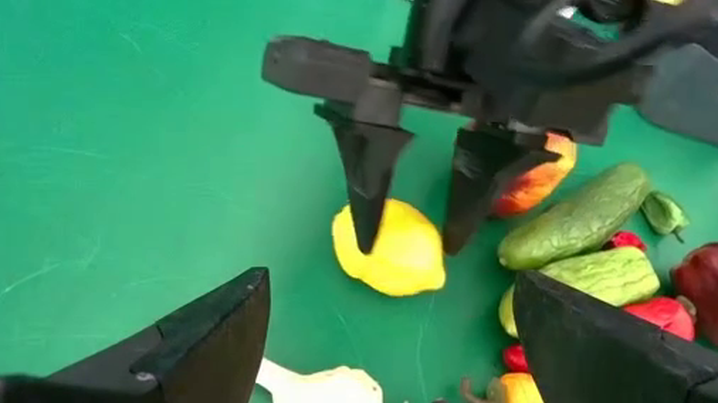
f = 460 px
Of pixel (277, 73) and the yellow lemon at (388, 249), the one nearer the lens is pixel (277, 73).
Looking through the camera, pixel (58, 359) is about 9 inches away.
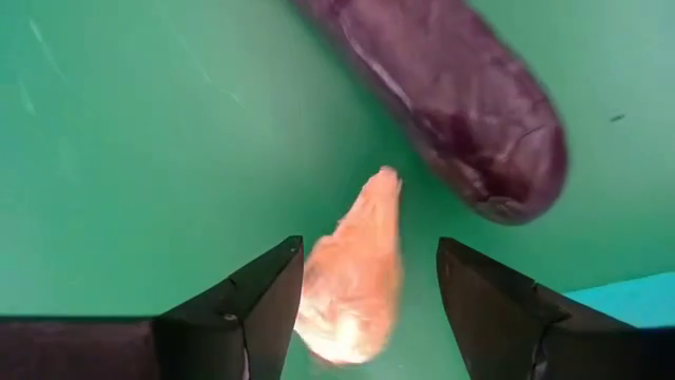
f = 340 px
Of the eggplant at (443, 100) and pixel (263, 316), the one nearer the lens is pixel (263, 316).
Looking through the camera, pixel (61, 311) is about 5 inches away.
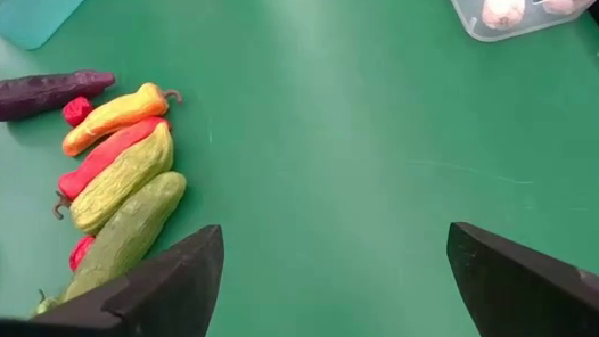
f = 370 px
Looking through the camera, pixel (532, 211) is about 13 inches away.
